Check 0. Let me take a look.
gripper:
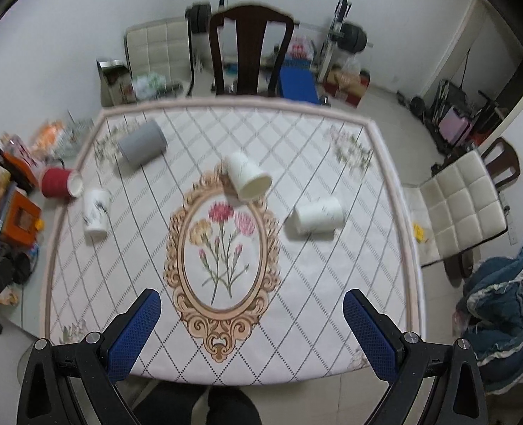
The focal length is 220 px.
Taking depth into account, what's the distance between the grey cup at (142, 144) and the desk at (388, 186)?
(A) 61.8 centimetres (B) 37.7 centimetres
(A)
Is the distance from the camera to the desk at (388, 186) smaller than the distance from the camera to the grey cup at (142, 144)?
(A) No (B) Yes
(A)
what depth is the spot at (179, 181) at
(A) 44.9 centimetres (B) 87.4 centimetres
(A)
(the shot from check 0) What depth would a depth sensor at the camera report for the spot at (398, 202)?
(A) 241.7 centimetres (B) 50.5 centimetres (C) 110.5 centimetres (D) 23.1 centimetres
(B)
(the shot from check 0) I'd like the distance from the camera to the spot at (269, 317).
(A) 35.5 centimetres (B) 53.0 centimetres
(A)
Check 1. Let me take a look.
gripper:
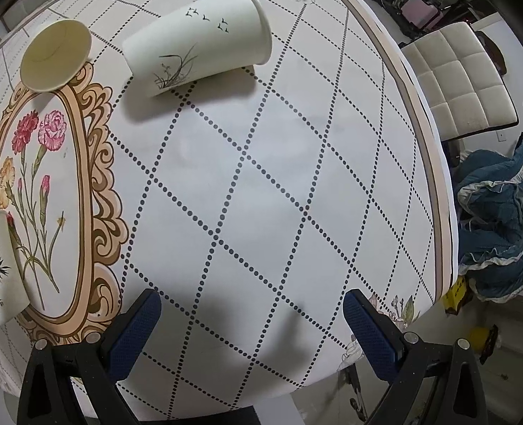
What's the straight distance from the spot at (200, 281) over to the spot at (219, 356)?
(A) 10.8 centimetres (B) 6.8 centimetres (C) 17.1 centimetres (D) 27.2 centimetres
(B)
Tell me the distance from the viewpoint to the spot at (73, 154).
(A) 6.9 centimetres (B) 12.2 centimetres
(B)
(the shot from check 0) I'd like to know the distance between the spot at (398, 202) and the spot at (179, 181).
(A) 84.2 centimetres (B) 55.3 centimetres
(B)
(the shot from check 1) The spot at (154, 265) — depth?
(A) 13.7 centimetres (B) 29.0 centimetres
(A)
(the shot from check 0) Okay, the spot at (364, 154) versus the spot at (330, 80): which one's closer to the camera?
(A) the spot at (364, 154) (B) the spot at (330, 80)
(A)
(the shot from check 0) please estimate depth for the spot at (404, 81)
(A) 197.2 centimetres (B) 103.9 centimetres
(A)
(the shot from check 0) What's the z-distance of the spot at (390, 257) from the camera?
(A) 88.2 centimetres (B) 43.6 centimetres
(B)
